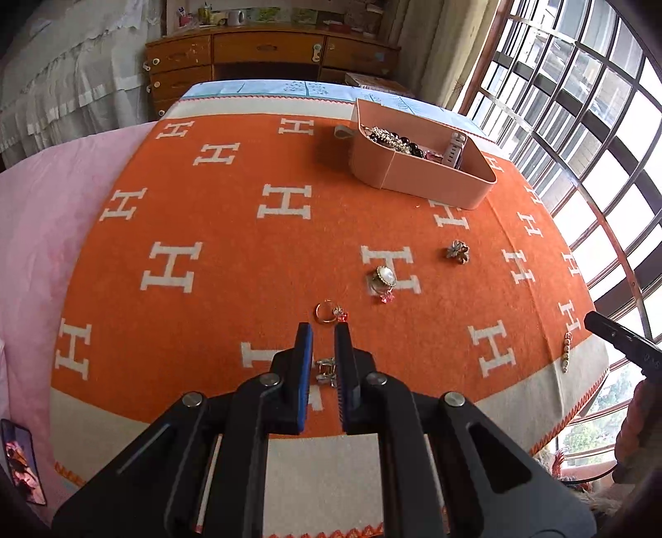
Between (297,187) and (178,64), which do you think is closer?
(297,187)

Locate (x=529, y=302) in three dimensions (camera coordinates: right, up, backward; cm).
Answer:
(22.3, -4.7, -20.7)

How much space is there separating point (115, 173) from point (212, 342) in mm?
510

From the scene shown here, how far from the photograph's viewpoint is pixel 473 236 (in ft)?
0.798

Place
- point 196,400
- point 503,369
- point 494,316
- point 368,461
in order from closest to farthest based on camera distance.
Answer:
point 196,400, point 368,461, point 503,369, point 494,316

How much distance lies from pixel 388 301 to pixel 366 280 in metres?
0.023

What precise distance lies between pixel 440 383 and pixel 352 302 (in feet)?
0.297

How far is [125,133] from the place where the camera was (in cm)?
47.0

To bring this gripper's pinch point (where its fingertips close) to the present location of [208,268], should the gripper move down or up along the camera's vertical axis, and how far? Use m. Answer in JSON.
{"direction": "up", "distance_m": 0.028}

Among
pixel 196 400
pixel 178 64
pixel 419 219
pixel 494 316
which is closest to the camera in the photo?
pixel 196 400

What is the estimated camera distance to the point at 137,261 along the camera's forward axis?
6.65 inches

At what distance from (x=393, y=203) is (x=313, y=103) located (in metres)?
0.251

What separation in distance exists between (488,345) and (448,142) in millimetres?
291

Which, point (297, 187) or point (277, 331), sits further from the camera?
point (297, 187)

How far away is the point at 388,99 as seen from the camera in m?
0.446

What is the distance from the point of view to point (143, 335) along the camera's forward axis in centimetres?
14.0

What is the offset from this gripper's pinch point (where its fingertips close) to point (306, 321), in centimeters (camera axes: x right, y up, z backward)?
(-1.2, -0.7, -3.8)

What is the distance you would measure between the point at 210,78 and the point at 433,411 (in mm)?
1330

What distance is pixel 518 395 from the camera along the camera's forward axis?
0.493 ft

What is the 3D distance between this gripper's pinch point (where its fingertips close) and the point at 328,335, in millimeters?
38

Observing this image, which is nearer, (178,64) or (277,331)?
(277,331)

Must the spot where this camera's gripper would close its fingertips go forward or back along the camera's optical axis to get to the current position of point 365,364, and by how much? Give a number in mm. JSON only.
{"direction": "back", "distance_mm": 40}

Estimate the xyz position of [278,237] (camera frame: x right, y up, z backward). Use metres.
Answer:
(-0.037, 0.018, -0.203)

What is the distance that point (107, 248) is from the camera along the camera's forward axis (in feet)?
0.553

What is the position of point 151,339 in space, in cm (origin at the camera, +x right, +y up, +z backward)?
(-12.0, -5.5, -14.0)

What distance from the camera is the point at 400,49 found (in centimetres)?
83.5

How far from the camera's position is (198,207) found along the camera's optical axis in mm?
208
